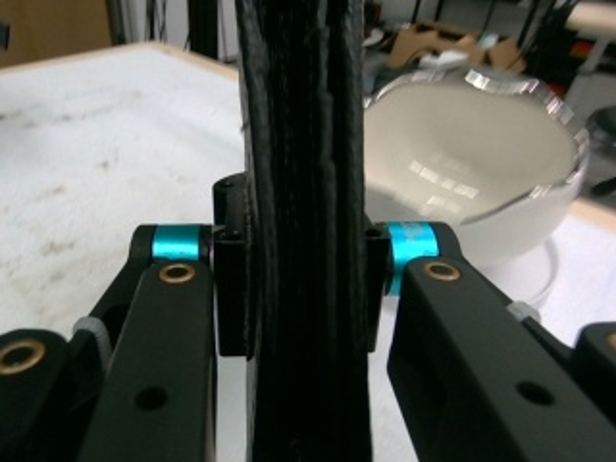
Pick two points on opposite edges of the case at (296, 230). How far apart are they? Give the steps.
Actual size ≈ 2.0 cm
Edges: (253, 232), (364, 229)
Size in pixels = √((364 − 253)² + (232 − 229)²) = 111 px
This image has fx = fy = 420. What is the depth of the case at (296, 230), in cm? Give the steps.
Distance from the camera = focal length × actual size / size in pixels = 420 × 2.0 / 111 = 7.6 cm
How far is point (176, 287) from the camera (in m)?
0.071
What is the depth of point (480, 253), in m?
0.225
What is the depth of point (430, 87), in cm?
28.2
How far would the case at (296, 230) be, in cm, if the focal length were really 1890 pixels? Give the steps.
Distance from the camera = focal length × actual size / size in pixels = 1890 × 2.0 / 111 = 34.1 cm
